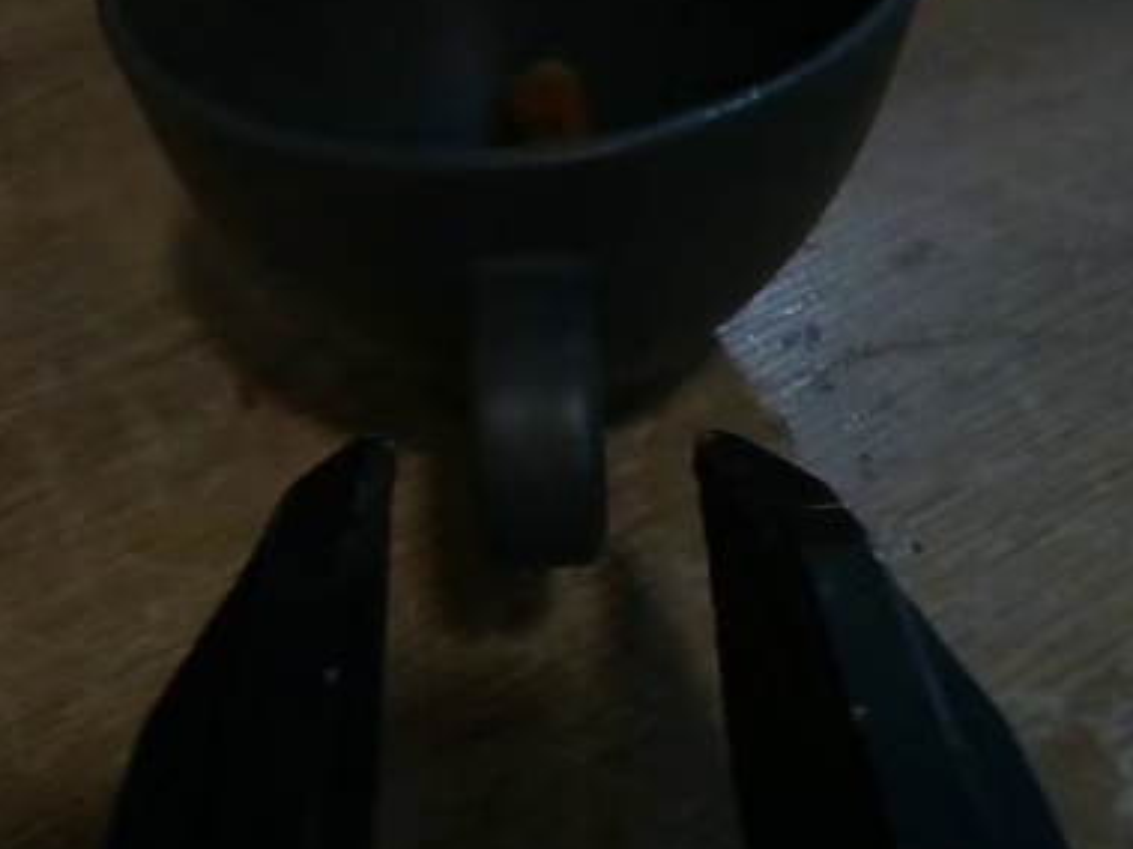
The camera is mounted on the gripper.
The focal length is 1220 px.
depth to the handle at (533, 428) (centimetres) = 11
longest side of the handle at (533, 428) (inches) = 1
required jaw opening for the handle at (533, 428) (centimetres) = 1
